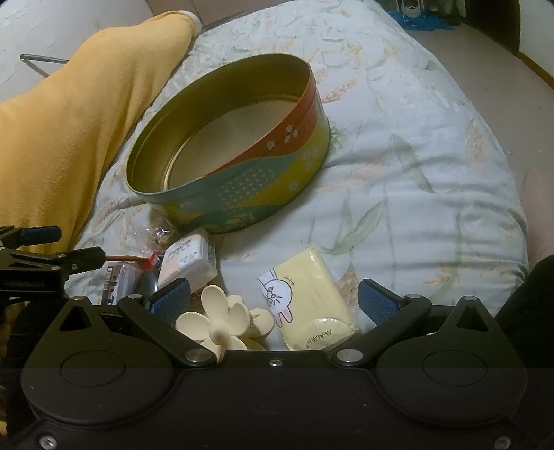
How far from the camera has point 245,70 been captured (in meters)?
0.37

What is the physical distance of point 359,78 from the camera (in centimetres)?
38.0

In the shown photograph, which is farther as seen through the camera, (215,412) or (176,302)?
(176,302)

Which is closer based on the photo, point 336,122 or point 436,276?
point 436,276

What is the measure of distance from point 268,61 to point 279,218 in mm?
249

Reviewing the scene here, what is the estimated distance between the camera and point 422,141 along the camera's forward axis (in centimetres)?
26.6

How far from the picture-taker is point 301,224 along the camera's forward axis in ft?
0.91

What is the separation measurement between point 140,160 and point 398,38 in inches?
23.52

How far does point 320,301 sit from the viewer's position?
0.20m

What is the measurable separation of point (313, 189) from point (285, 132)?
0.08m

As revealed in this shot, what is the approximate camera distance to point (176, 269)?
0.24 metres

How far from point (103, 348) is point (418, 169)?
0.30m

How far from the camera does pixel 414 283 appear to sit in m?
0.20

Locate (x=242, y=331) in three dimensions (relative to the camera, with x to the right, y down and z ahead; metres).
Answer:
(-0.027, 0.089, 0.203)

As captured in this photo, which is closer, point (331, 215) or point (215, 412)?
point (215, 412)

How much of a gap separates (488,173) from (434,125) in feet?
0.32

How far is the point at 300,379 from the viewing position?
49mm

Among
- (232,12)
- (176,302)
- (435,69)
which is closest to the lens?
(176,302)

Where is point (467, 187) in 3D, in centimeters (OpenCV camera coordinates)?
(20.8, -4.0, 22.2)

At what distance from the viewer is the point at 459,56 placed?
1003mm

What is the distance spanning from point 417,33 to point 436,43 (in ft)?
0.66

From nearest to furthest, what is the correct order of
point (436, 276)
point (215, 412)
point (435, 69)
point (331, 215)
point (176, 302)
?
point (215, 412), point (176, 302), point (436, 276), point (331, 215), point (435, 69)

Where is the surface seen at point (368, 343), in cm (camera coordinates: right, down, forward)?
(2.5, 3.2, 6.2)
